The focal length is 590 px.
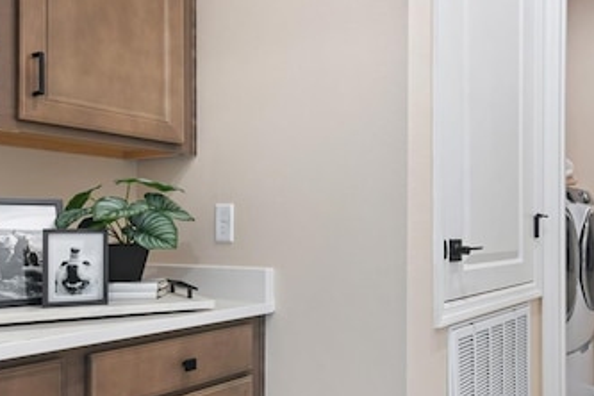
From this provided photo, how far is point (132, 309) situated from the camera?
156 centimetres

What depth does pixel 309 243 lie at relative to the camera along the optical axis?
5.51 feet

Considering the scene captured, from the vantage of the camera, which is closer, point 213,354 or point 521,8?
point 213,354

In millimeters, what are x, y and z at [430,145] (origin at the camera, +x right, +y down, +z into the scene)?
(361, -142, 1565)

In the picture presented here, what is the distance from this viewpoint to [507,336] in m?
1.94

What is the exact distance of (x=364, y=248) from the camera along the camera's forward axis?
5.09ft

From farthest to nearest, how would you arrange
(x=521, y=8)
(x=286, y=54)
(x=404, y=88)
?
(x=521, y=8), (x=286, y=54), (x=404, y=88)

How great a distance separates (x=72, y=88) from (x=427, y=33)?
97 centimetres

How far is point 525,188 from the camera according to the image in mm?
2110

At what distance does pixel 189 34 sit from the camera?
2.01 meters

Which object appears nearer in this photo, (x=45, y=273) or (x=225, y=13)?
(x=45, y=273)

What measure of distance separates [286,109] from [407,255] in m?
0.57

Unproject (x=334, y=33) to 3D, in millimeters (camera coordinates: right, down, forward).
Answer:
(109, -451, 1648)

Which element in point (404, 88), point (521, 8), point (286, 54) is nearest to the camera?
point (404, 88)

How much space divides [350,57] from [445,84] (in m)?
0.27

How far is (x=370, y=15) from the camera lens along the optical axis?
1.57m

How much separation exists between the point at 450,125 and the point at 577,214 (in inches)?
72.9

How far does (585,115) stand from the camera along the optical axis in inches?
144

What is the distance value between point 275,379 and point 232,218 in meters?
0.50

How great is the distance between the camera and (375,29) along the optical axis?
156 centimetres

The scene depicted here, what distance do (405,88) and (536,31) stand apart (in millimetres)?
1048

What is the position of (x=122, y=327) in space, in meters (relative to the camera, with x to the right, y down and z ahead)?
(-0.38, 0.29, 1.43)
